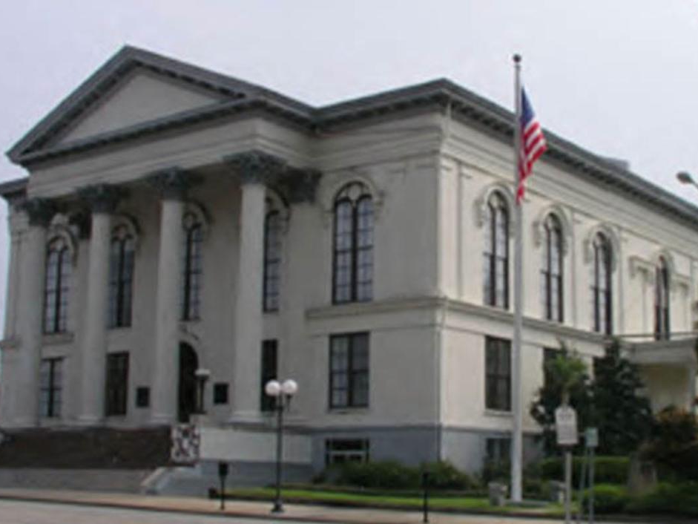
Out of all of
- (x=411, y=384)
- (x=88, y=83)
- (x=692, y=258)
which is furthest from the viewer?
(x=692, y=258)

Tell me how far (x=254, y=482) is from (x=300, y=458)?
2788mm

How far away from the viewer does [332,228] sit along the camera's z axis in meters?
48.9

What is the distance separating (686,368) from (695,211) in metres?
11.4

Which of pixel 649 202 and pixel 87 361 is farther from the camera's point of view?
pixel 649 202

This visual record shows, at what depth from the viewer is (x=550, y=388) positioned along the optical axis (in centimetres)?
4860

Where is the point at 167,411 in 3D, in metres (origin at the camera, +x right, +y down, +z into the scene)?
(-6.87, 5.66, 47.70)

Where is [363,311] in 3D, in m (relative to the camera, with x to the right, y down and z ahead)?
(0.53, 1.86, 47.17)

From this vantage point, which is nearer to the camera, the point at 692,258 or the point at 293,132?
the point at 293,132

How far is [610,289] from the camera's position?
191 feet

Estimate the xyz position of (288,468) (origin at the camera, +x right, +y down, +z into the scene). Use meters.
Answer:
(-2.26, 7.67, 46.67)

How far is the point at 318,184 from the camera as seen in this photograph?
49.3m

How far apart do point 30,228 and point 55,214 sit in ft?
5.06

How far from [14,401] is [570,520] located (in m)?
34.0

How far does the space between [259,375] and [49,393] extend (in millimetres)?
16164

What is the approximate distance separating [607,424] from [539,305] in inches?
228

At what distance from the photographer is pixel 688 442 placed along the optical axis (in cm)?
3321

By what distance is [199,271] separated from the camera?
53628mm

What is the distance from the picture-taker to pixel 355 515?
32.9 m

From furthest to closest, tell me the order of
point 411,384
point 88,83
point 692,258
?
point 692,258 > point 88,83 > point 411,384

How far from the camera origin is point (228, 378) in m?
51.5

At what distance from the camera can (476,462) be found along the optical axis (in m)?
46.5

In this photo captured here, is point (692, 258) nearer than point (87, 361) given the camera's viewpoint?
No
